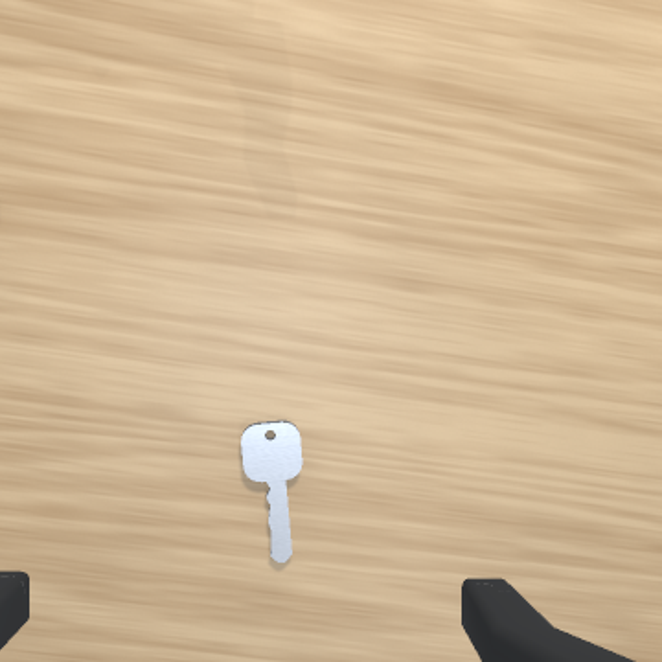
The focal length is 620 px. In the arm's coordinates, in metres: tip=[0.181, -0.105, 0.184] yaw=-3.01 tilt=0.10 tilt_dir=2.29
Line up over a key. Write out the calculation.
Key: pixel (274, 471)
Spot straight below the gripper: (253, 446)
Offset right in the picture ~ 0.008 m
Offset up in the picture ~ -0.010 m
Picture right, in the arm's axes = (cos(yaw), sin(yaw)) = (cos(-3.01), sin(-3.01)) = (-0.991, -0.131)
Picture up, in the arm's axes = (-sin(yaw), cos(yaw)) = (0.131, -0.991)
Move = offset right * picture right + offset up * picture up = 0.008 * (-0.991, -0.131) + (-0.010) * (0.131, -0.991) = (-0.009, 0.009) m
New position = tip + move = (0.181, -0.105) + (-0.009, 0.009) = (0.172, -0.096) m
Distance to move = sqrt((-0.009)**2 + 0.009**2) = 0.013 m
Lined up already (within 0.02 m)? 0.013 < 0.02, so yes
